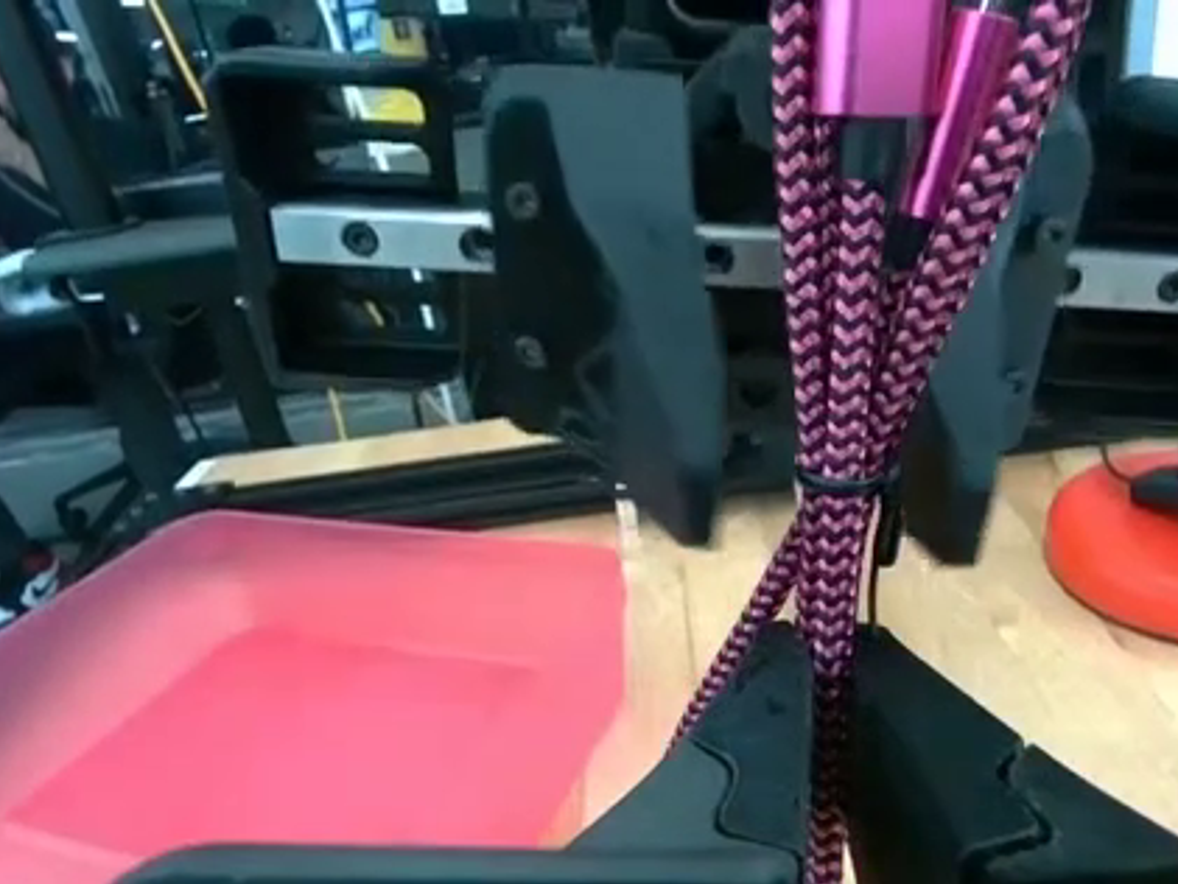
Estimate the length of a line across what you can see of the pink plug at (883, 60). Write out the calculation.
Real size ~ 1.1 cm
Edges: (815, 60), (941, 60)
Size in pixels = 941 - 815 = 126 px
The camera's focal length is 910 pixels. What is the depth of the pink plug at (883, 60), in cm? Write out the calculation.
Depth = focal length * real size / size in pixels = 910 * 1.1 / 126 = 7.9 cm
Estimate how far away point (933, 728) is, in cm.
7.6
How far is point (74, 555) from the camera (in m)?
2.318
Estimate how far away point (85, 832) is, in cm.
36.4
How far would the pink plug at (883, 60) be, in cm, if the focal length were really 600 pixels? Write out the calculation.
Depth = focal length * real size / size in pixels = 600 * 1.1 / 126 = 5.2 cm
